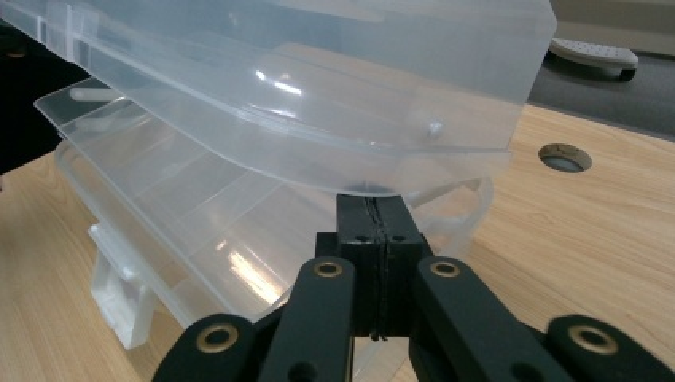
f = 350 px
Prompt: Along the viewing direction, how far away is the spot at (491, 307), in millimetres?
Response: Looking through the camera, the spot at (491, 307) is about 61 mm away.

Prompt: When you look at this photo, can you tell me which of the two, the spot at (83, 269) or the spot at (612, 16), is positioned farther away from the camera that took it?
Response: For the spot at (83, 269) versus the spot at (612, 16), the deeper object is the spot at (612, 16).

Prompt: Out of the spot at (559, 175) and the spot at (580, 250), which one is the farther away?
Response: Measured from the camera, the farther of the spot at (559, 175) and the spot at (580, 250) is the spot at (559, 175).

